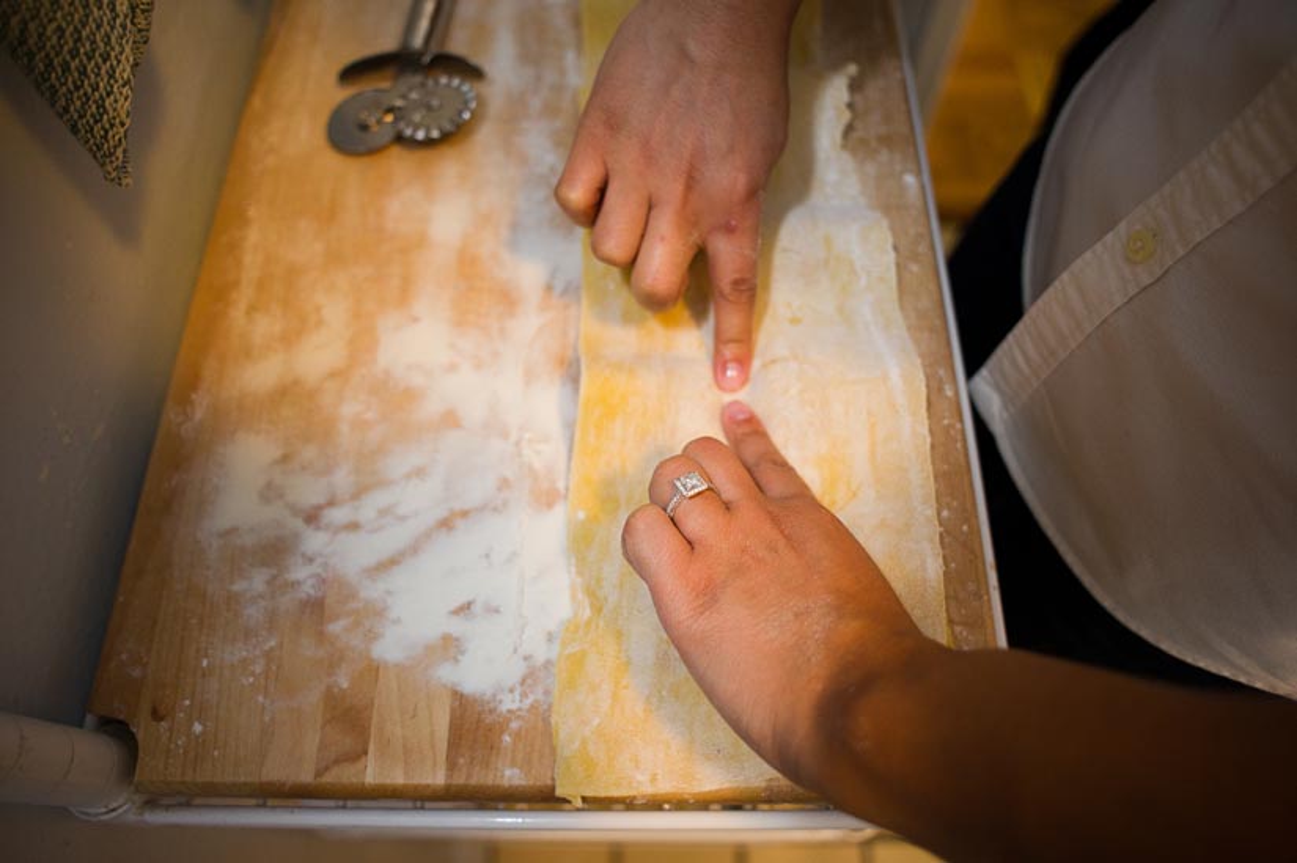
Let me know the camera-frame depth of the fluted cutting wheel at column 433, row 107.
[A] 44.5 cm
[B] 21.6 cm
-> [A] 44.5 cm
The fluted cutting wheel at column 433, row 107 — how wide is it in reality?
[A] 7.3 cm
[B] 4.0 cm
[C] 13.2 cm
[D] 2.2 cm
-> [B] 4.0 cm
